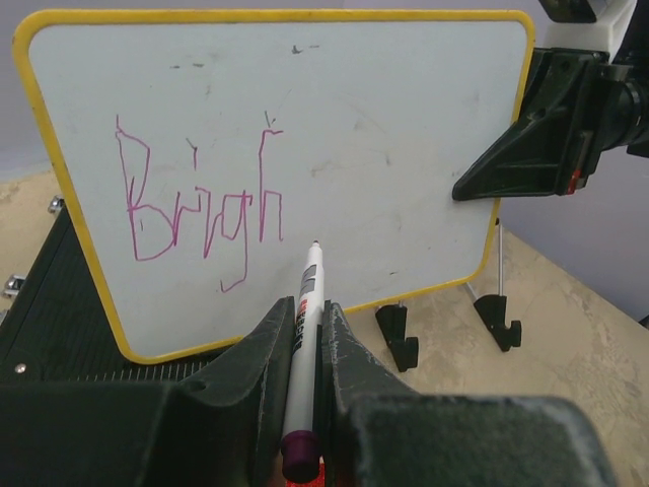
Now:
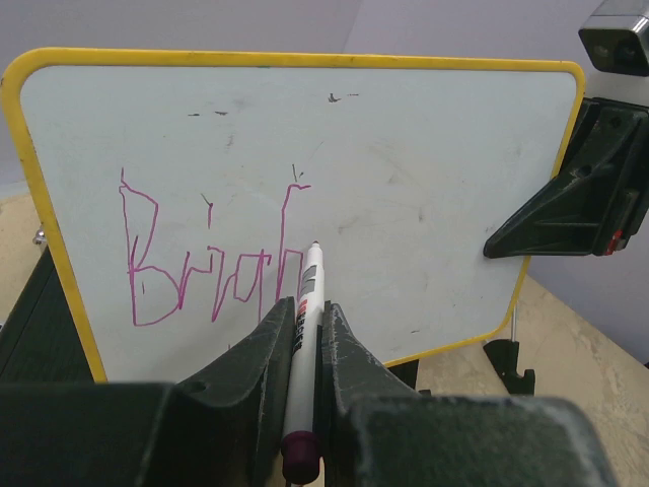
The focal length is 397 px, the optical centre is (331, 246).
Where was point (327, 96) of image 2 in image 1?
[290, 48]
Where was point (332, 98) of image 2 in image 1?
[295, 50]
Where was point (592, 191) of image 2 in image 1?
[549, 133]
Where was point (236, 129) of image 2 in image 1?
[213, 79]
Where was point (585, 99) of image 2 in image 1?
[541, 49]
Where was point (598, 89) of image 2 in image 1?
[555, 40]
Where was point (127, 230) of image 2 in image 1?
[124, 172]
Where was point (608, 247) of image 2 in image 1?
[569, 186]
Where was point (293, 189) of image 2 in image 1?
[267, 134]
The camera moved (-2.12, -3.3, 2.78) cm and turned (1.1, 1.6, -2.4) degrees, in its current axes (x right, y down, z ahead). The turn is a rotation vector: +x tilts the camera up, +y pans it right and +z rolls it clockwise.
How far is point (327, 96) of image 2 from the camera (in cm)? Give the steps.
Same point in image 1: (290, 48)
Lens distortion: small
Without the rotation = (290, 48) rotated by (-1.1, -1.6, 2.4) degrees = (287, 55)
Disparity in y = 55 − 96 = -41 px
Pixels from centre = 55 − 246 = -191 px
Depth = (focal length × move down − pixels from centre × move ahead) ÷ disparity = (397 × (-3.3) − (-191) × 2.78) ÷ (-41) = (-1310.1 − (-530.98)) ÷ (-41) = -779.12 ÷ (-41) = 19.0 cm
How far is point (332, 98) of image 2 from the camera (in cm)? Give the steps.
Same point in image 1: (295, 50)
Lens distortion: small
Without the rotation = (295, 50) rotated by (-1.1, -1.6, 2.4) degrees = (292, 57)
Disparity in y = 57 − 98 = -41 px
Pixels from centre = 57 − 246 = -189 px
Depth = (focal length × move down − pixels from centre × move ahead) ÷ disparity = (397 × (-3.3) − (-189) × 2.78) ÷ (-41) = (-1310.1 − (-525.42)) ÷ (-41) = -784.68 ÷ (-41) = 19.1 cm
